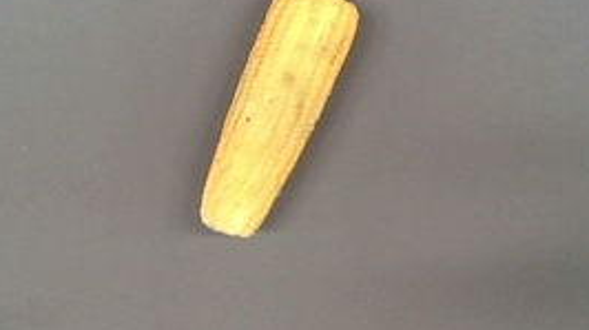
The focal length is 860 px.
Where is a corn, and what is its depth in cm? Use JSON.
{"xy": [308, 32], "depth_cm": 47.6}
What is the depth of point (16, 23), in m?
0.519
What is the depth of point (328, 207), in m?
0.548
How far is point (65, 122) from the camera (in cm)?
53.5
